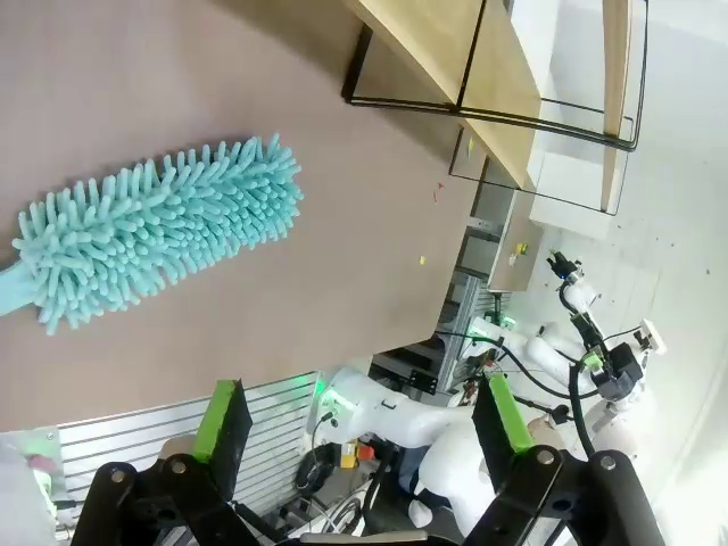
Question: is the surface at (114, 75) further away than 50 centimetres from cam
Answer: No.

Question: is the surface at (407, 302) further away than 190 centimetres from cam
Answer: No.

Question: is the surface at (358, 175) further away than 100 centimetres from cam
Answer: No.

Question: is the surface at (264, 378) further away than 100 centimetres from cam
Answer: No.

